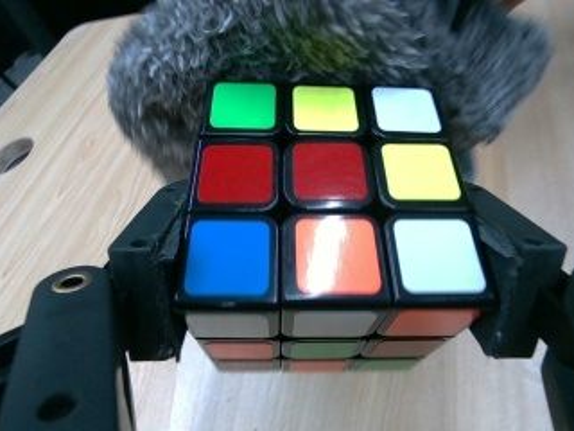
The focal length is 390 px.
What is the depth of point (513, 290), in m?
0.074
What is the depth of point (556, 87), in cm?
25.6
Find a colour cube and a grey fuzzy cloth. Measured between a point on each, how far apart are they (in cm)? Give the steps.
Colour cube: at (332, 282), depth: about 7.7 cm
Grey fuzzy cloth: at (354, 42), depth: about 9.5 cm
Difference across the image: about 5.6 cm
Depth difference = 9.5 - 7.7 = 1.8 cm
Straight-line distance = sqrt(difference across the image^2 + depth difference^2) = sqrt(5.6^2 + 1.8^2) = 5.9 cm
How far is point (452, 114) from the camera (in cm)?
12.9
